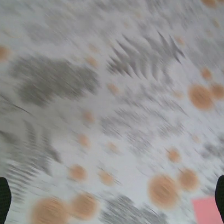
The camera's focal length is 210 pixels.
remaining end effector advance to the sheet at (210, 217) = 12.0 centimetres
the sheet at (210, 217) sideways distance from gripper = 13.4 centimetres right
